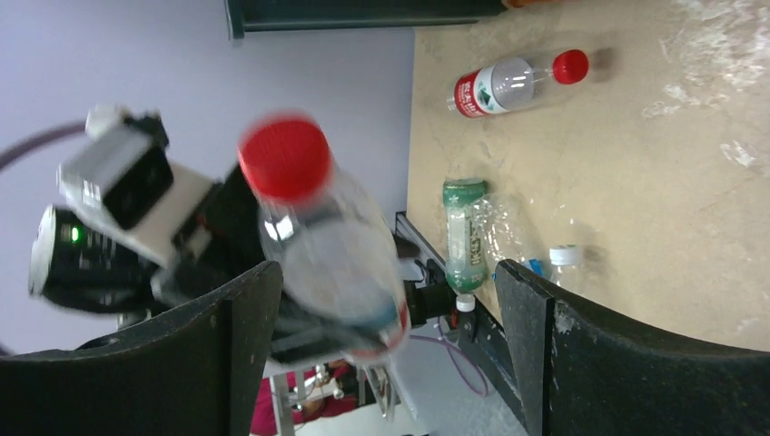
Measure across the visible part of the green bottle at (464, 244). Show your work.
Real size: about 18.4 cm
Edges: (464, 179), (465, 292)
Size in pixels = sqrt((465 - 464)^2 + (292 - 179)^2) = 113 px
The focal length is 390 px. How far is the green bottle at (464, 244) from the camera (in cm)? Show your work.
Distance = focal length * real size / size in pixels = 390 * 18.4 / 113 = 63.5 cm
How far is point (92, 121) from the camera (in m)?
0.190
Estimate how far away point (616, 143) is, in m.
0.389
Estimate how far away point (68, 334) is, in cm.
81.8
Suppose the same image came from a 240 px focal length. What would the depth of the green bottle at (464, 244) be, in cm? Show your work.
Distance = focal length * real size / size in pixels = 240 * 18.4 / 113 = 39.1 cm
